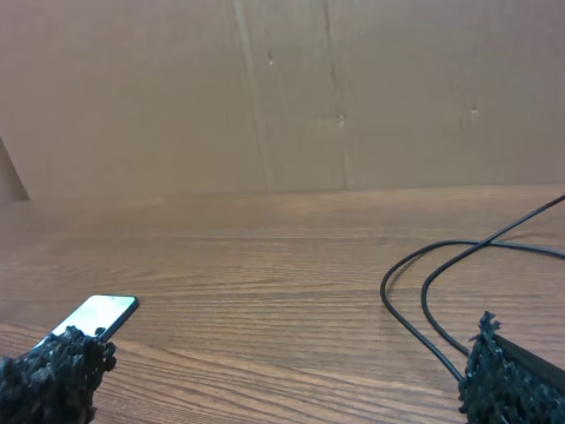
Question: How far does the phone seen at (104, 311) sit to either side of the jaws, in millimetres? A rough figure will do.
Answer: About 216 mm left.

Question: Question for the scene: gripper goes 500 mm ahead in its facing direction — is the phone seen at (104, 311) still beyond it? Reply YES or NO.
Answer: NO

